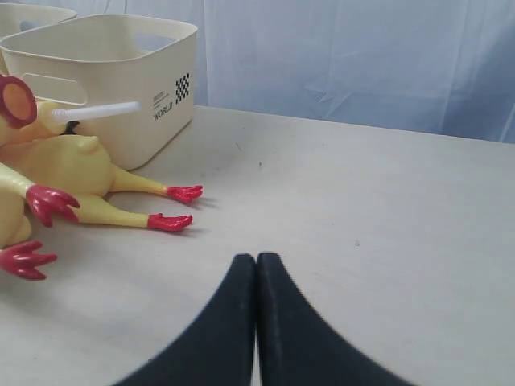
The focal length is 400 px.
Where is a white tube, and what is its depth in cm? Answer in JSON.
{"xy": [63, 116], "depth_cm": 42.3}
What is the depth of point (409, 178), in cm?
52.2
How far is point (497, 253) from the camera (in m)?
0.406
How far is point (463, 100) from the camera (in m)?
0.723
